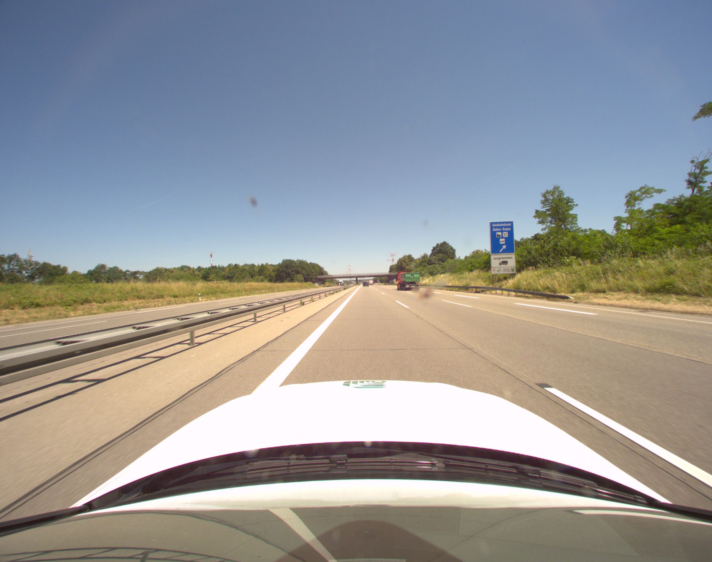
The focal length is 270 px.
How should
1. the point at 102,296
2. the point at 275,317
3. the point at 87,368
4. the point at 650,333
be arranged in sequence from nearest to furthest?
1. the point at 87,368
2. the point at 650,333
3. the point at 275,317
4. the point at 102,296

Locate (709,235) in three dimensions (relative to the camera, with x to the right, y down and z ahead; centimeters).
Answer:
(2281, -283, 1744)

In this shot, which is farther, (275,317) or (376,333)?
(275,317)

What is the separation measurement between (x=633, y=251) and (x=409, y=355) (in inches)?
1258

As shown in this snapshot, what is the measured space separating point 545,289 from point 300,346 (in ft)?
82.0

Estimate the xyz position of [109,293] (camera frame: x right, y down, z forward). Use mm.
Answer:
(-25621, 1374, 27142)

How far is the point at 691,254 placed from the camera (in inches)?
718

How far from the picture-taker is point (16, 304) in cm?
1917

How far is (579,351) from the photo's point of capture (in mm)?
5598

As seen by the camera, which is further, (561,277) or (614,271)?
(561,277)

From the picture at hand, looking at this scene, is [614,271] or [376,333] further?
[614,271]

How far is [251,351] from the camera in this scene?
5.99 meters

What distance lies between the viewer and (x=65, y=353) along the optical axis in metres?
3.64

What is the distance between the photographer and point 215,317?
739 cm

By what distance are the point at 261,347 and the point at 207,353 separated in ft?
3.69

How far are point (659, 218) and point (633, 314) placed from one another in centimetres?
3631

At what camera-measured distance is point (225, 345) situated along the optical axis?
6599mm

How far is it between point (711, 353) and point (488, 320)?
521 cm

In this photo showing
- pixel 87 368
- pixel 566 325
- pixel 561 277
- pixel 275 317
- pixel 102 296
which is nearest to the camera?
pixel 87 368

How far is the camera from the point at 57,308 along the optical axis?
2135 cm

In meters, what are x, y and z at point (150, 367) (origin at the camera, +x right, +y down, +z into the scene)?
(-3.94, 1.63, 4.97)

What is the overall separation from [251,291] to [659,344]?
6461 centimetres

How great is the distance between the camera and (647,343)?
6181mm
